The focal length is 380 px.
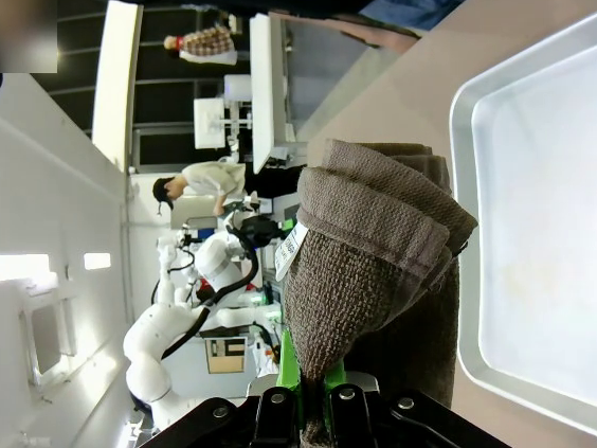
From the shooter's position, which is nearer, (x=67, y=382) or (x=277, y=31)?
(x=277, y=31)

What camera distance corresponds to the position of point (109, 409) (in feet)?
11.737

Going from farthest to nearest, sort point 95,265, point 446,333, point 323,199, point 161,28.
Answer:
1. point 161,28
2. point 95,265
3. point 446,333
4. point 323,199

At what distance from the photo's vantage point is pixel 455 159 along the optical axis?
44.2 centimetres

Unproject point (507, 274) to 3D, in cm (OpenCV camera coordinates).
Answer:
(23.6, 5.6, 39.0)

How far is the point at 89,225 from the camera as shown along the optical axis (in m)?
3.830

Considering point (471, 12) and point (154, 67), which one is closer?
point (471, 12)

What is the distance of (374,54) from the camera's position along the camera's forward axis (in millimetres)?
2488

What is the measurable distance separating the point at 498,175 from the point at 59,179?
3.661 meters

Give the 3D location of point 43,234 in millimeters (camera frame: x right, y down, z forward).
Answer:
(-2098, 70, 2706)

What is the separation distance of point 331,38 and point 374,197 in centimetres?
357.6

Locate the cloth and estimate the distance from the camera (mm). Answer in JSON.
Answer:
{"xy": [372, 261], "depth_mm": 118}

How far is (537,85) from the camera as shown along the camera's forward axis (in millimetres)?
327

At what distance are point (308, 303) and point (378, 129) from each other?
635mm

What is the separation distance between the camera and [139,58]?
5.318m

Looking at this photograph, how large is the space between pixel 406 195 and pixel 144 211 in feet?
18.752

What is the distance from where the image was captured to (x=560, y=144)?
0.308 m

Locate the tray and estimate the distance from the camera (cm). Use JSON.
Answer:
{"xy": [468, 186], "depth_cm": 43.9}

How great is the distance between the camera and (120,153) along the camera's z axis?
16.220 ft
